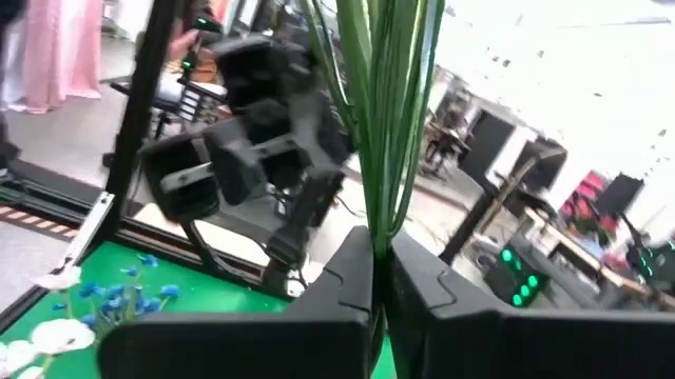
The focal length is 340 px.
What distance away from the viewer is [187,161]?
0.25m

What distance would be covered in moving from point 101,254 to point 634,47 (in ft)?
17.02

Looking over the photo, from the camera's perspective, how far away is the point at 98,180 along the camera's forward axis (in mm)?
2244

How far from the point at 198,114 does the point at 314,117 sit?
192.3cm

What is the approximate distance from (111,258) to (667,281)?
4.08 m

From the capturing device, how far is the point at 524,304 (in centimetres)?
345.8

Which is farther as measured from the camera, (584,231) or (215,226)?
(584,231)

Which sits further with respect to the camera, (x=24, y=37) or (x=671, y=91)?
(x=671, y=91)

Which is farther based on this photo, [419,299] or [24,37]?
[24,37]

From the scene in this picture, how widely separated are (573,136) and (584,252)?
219.2 cm

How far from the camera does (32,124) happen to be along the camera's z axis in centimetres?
245.3

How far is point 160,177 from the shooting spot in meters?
0.24

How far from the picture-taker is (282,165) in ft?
0.87

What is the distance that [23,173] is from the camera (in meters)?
0.72

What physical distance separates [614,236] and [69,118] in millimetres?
5052

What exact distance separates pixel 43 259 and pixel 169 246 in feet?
0.69

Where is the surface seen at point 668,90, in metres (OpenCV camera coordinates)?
(3.554, -1.062, 3.624)

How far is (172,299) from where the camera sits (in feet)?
2.12

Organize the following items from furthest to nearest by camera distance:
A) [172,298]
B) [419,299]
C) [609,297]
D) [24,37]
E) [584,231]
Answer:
[584,231]
[609,297]
[24,37]
[172,298]
[419,299]

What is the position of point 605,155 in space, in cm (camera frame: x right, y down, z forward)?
(350.1, -43.8, 438.1)

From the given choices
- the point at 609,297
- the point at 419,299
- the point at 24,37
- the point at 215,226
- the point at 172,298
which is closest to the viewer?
the point at 419,299

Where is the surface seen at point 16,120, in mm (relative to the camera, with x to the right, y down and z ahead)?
(-2300, -492, 2424)

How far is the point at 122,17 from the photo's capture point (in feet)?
11.94
